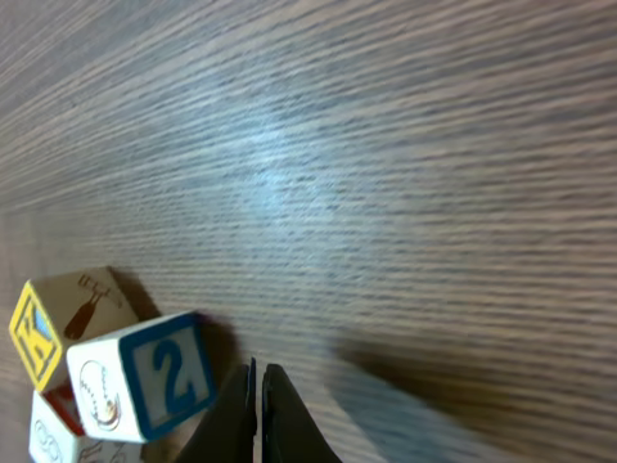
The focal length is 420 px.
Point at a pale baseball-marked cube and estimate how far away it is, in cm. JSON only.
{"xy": [140, 371], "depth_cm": 11.4}
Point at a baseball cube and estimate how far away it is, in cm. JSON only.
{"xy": [61, 444], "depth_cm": 13.6}
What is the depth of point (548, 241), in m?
0.075
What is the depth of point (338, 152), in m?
0.098
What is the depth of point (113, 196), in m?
0.154
